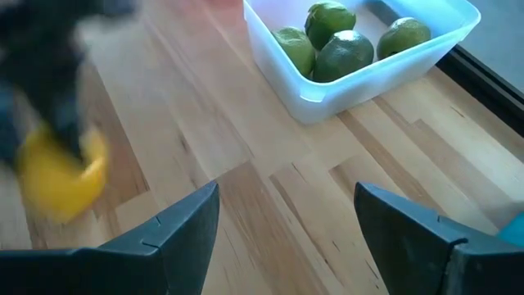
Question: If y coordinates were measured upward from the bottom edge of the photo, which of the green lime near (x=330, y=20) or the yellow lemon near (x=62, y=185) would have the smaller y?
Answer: the yellow lemon

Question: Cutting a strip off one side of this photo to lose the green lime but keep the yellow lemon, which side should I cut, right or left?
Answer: right

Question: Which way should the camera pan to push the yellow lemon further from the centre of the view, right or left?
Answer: right

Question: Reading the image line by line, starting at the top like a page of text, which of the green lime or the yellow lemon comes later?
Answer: the yellow lemon

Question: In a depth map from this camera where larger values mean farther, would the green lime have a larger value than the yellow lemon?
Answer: yes

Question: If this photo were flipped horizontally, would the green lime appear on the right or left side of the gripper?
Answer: left

